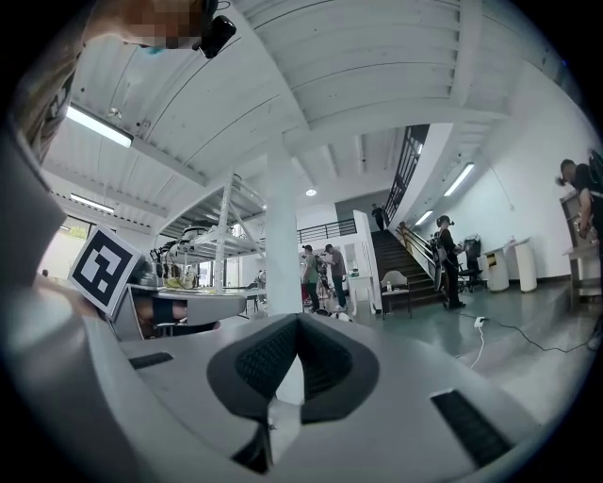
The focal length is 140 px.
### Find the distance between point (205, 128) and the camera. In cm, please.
118.2 centimetres

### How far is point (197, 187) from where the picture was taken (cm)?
195.5 centimetres

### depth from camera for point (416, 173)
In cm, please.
218.1 centimetres

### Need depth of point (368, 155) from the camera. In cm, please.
473.2 centimetres

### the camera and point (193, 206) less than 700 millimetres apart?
no

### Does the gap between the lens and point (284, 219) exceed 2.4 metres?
no

